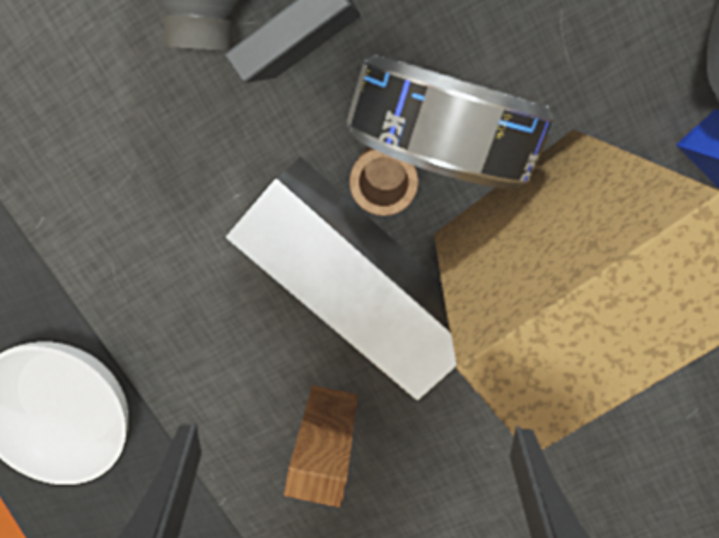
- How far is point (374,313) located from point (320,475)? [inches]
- 3 inches
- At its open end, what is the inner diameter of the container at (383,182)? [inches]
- 1 inch
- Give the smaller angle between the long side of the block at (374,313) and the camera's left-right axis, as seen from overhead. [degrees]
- 42°
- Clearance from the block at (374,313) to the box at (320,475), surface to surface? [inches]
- 2 inches
